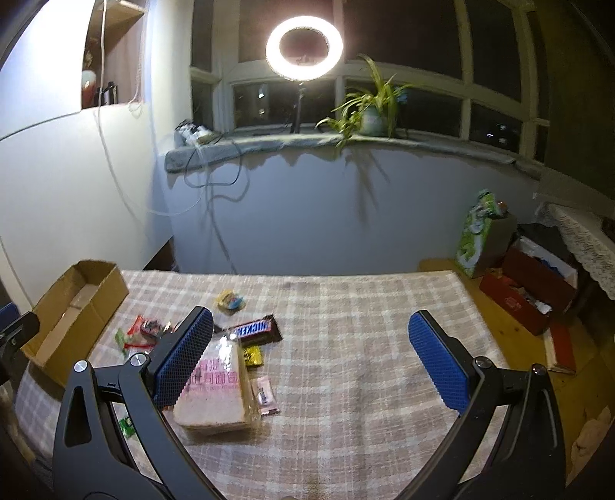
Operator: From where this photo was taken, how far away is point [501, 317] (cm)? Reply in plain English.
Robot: The range from the camera to point [501, 317] is 54.5 centimeters.
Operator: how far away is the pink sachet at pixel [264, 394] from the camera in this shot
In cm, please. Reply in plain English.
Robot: Looking through the camera, the pink sachet at pixel [264, 394] is about 22.2 centimeters away.
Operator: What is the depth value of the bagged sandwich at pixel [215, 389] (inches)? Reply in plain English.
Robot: Relative to the camera, the bagged sandwich at pixel [215, 389] sits at a depth of 7.3 inches.
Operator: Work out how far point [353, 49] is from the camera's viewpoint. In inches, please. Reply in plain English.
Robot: Relative to the camera, point [353, 49] sits at a depth of 41.5 inches.
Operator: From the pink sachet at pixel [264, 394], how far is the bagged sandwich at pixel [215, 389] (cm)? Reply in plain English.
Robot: The estimated distance from the bagged sandwich at pixel [215, 389] to the pink sachet at pixel [264, 394] is 6.1 centimeters.
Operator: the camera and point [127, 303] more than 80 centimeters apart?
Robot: No.
